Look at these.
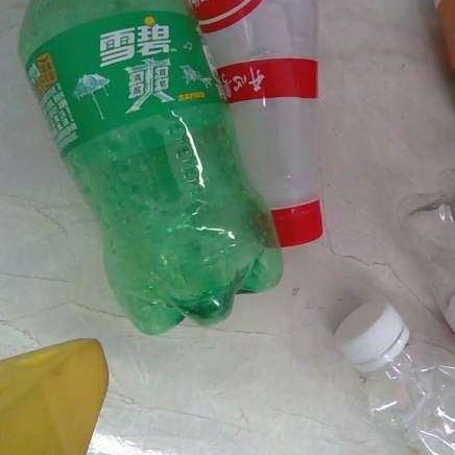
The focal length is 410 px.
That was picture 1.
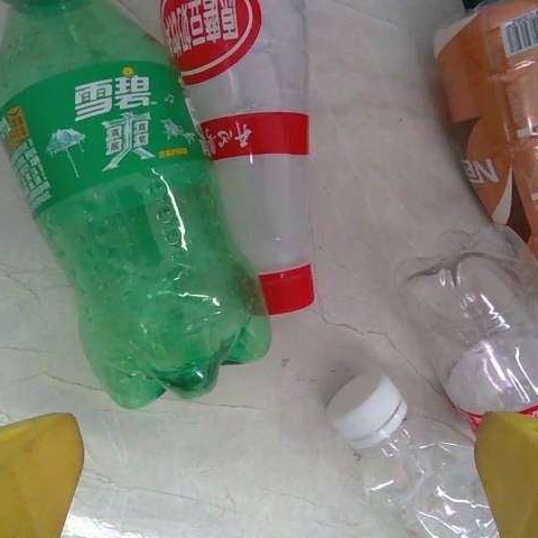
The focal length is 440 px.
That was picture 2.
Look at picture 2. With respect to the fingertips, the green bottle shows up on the left side of the frame.
